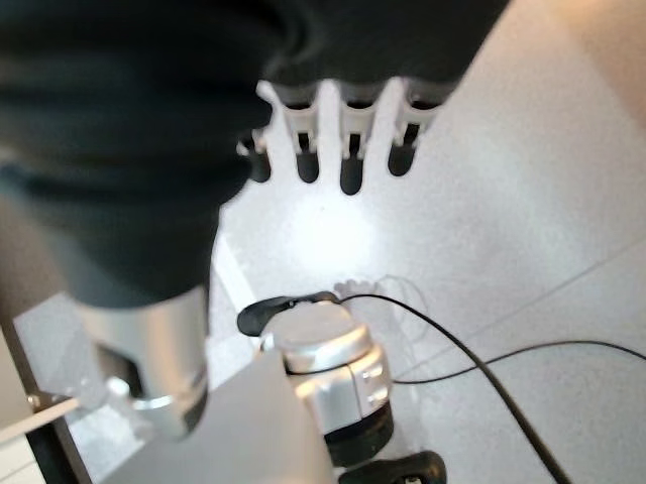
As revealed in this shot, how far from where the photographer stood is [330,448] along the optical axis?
256 mm

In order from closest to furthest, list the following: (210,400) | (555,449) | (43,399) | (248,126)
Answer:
(248,126)
(210,400)
(555,449)
(43,399)

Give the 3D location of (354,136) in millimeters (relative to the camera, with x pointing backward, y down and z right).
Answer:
(-171, -65, 25)

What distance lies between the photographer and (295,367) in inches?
10.08

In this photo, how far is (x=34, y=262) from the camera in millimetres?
696

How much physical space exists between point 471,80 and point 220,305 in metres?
0.652

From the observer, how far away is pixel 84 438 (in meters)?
0.638

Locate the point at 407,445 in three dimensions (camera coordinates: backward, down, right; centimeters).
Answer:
(-57.3, 33.6, 17.6)

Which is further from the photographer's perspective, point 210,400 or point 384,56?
point 210,400

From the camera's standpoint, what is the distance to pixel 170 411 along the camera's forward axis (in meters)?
0.083

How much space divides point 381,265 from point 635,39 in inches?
25.33

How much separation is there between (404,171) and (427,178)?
1.570 feet

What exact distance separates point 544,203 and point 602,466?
46.8 centimetres

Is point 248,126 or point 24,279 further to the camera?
point 24,279

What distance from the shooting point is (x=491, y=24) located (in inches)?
2.89

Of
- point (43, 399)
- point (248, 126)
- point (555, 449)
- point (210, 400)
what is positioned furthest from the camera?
point (43, 399)

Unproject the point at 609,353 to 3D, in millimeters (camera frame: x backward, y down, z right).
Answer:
(-553, 167, 522)

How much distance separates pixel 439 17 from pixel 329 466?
173 millimetres

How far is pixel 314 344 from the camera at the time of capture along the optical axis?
0.852 feet

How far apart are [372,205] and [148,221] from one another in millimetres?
594

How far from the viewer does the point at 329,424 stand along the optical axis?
247 mm

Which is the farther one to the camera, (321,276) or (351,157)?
(321,276)

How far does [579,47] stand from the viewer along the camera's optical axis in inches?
23.48
